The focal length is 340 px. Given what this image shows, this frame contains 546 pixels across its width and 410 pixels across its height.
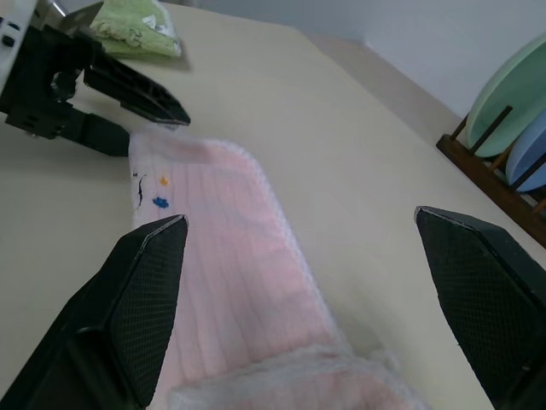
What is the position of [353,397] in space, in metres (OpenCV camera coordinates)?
(0.046, 0.104, 0.180)

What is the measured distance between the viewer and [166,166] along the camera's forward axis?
0.272 m

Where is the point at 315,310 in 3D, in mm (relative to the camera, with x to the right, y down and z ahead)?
(30, 67, 214)

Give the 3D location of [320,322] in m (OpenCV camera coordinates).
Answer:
(0.032, 0.074, 0.210)

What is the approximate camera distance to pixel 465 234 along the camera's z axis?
0.077 m

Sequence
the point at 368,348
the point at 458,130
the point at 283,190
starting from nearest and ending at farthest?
the point at 368,348 < the point at 283,190 < the point at 458,130

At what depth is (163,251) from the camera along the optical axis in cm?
8.2

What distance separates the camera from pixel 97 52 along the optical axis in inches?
8.26

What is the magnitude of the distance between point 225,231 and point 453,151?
0.382m

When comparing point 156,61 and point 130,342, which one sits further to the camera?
point 156,61

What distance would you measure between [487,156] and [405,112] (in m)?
0.159

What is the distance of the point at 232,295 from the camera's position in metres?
0.207

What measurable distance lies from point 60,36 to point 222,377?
0.705ft

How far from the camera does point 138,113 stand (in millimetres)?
248

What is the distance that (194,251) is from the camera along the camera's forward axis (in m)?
0.225

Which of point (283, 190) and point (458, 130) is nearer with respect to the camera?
point (283, 190)

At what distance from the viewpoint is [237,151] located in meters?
0.319

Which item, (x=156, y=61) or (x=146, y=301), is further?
(x=156, y=61)

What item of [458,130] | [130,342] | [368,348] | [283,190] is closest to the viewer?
[130,342]

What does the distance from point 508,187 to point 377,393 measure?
1.184 feet

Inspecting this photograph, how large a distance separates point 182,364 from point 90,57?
18.9cm

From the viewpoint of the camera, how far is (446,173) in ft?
1.443

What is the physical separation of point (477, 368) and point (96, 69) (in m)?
0.240
